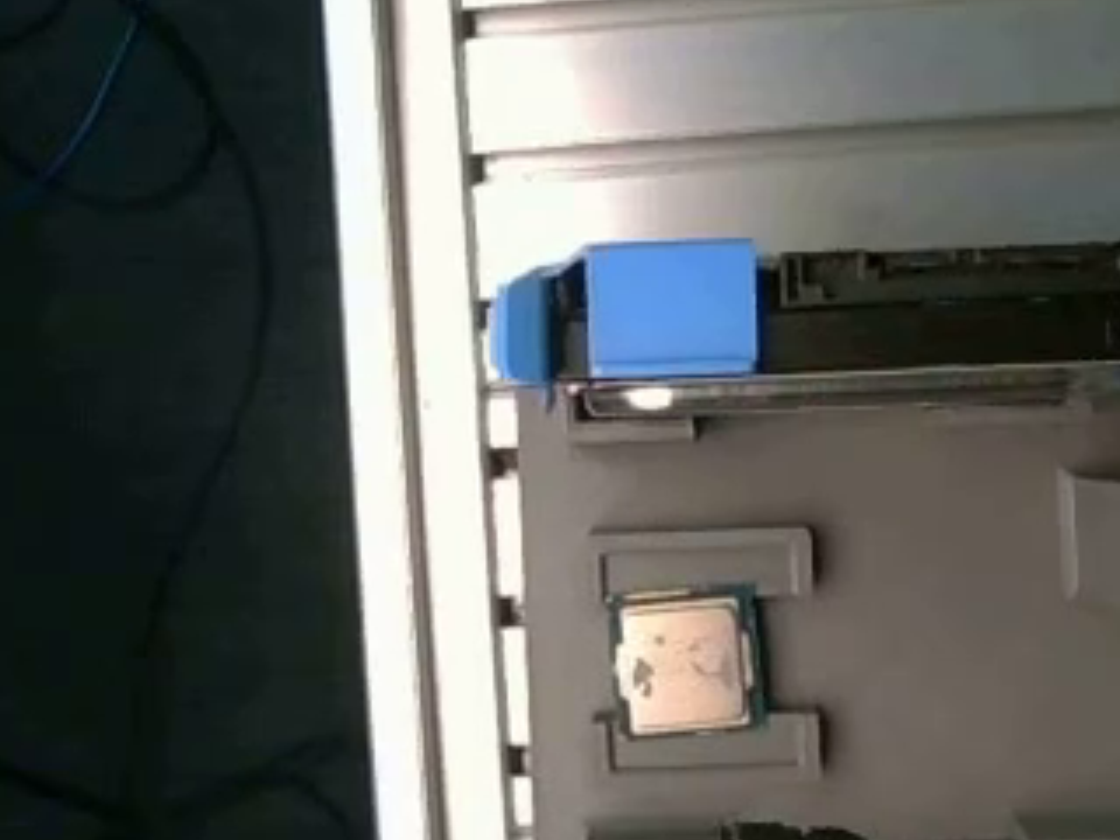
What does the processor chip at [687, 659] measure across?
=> For the processor chip at [687, 659], the width is 3.7cm.
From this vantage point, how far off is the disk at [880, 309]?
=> The camera is separated from the disk at [880, 309] by 21.7cm.
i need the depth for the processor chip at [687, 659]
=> The processor chip at [687, 659] sits 35.1cm from the camera.
